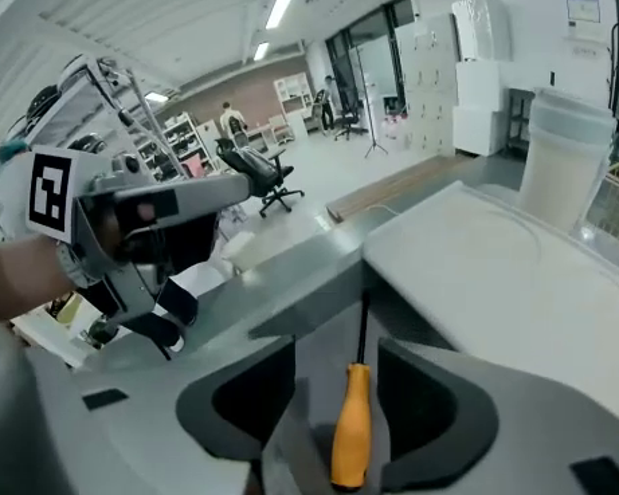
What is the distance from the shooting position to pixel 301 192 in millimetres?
2869

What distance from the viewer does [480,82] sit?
1.194 m

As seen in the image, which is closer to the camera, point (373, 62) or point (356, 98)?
point (373, 62)

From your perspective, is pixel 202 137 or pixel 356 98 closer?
pixel 356 98

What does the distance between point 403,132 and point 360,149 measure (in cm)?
93.3

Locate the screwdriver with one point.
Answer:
(353, 427)

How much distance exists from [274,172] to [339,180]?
968 millimetres

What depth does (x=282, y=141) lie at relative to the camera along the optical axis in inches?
230.58

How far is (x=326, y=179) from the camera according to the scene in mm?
3005

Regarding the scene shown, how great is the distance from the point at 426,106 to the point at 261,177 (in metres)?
2.285

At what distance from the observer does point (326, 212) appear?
2.347 m

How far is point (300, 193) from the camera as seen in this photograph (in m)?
2.922

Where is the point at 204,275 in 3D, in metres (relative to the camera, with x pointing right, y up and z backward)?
(-1.091, -0.292, -2.032)

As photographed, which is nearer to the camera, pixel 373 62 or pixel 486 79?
pixel 486 79

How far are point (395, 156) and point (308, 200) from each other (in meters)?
1.571

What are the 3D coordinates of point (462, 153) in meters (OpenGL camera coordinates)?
(1.887, 1.192, -1.978)

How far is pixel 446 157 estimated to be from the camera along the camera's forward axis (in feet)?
6.894

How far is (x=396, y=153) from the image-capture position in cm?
289.0
